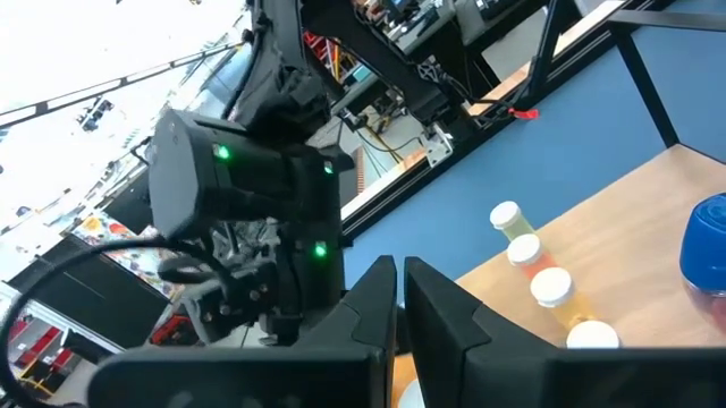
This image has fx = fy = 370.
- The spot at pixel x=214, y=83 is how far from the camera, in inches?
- Depth: 160.7 in.
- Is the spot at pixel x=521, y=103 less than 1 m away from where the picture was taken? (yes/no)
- yes
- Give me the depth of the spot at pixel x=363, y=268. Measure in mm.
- Roughly 652 mm from the viewpoint.
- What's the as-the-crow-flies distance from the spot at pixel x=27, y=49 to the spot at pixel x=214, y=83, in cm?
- They're about 154.5 cm apart.
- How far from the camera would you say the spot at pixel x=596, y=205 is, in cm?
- Depth: 33.8 cm.
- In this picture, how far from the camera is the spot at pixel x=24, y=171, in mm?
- 3394 mm.
